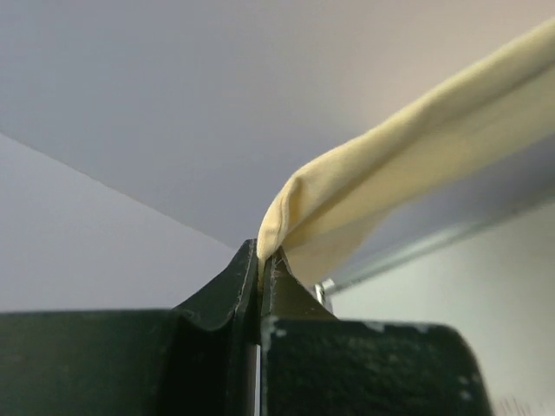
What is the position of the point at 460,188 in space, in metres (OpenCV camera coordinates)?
(0.289, -0.037, 0.528)

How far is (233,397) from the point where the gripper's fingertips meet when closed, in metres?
0.08

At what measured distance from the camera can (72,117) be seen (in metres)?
0.39

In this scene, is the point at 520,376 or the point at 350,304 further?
the point at 350,304

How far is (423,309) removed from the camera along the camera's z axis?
55.4cm

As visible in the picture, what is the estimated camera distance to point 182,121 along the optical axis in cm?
40.2

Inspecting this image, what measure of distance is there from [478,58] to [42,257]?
1.727ft

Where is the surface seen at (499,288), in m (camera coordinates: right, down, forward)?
(0.328, 0.112, 0.493)

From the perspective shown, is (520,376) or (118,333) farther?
(520,376)

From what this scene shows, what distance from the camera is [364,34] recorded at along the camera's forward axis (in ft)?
1.11

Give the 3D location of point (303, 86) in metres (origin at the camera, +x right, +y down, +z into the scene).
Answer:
(0.030, -0.139, 0.377)

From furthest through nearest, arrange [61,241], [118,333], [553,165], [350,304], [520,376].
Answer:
[350,304] → [553,165] → [520,376] → [61,241] → [118,333]

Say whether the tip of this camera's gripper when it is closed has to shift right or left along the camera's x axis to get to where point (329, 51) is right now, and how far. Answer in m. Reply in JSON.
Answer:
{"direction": "right", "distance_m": 0.061}

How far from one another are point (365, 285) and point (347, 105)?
1.222 feet

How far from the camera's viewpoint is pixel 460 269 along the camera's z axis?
1.779 ft

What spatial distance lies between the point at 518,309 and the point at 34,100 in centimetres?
66.0

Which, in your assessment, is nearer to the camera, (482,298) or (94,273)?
(94,273)

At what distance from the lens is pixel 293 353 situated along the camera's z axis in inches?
1.22

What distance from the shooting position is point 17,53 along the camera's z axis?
1.079ft

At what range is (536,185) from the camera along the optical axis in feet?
1.69

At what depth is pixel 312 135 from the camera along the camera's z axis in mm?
432

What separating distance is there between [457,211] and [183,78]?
0.48 m

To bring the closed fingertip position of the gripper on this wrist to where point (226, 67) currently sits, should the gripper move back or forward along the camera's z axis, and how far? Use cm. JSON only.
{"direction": "forward", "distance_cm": 20.4}

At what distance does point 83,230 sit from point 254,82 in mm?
280

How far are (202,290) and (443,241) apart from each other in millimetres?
582

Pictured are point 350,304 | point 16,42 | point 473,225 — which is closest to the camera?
point 16,42

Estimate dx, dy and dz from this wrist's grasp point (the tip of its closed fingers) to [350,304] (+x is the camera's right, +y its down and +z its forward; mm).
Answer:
(148, 160, 501)
